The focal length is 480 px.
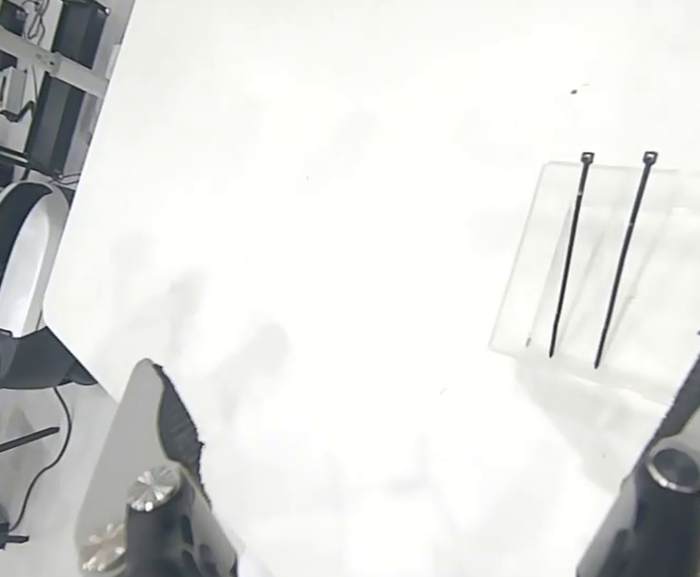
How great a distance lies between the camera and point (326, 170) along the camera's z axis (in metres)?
0.371

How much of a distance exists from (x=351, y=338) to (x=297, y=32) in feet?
0.836

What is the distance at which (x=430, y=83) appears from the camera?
1.037ft

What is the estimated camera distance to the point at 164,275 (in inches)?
19.89

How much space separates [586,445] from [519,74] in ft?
0.696

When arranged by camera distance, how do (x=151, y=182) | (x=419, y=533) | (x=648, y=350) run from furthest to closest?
(x=151, y=182) > (x=419, y=533) > (x=648, y=350)

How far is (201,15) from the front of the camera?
20.21 inches

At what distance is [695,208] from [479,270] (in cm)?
11.6

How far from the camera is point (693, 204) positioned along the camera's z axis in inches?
7.66

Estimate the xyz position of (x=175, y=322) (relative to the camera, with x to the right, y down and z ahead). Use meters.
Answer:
(-0.156, 0.035, 0.483)

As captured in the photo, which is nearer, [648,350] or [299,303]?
[648,350]

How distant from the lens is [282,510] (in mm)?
351

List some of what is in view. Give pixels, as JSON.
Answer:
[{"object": "spare tie", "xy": [569, 255]}]

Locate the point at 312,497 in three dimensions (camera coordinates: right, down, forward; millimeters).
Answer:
(-24, 148, 333)

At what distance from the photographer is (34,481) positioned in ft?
6.231

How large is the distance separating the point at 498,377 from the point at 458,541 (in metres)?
0.097

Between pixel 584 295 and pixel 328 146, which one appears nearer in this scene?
pixel 584 295

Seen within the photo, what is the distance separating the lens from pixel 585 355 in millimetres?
218
